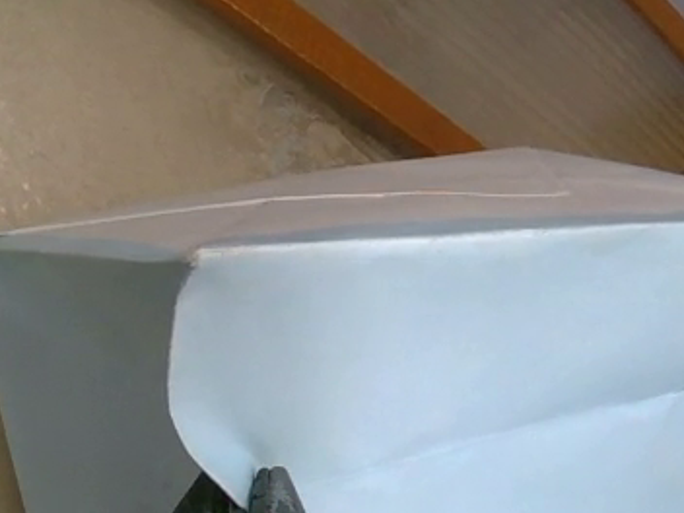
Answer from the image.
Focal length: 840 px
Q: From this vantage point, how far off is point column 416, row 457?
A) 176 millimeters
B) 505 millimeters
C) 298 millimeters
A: A
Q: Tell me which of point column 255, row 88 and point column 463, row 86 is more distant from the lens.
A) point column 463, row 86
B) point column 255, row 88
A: A
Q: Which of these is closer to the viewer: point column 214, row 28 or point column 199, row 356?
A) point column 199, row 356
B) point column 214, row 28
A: A
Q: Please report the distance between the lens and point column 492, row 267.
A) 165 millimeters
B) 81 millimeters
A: A
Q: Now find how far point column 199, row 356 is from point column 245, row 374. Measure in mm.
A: 9 millimeters.
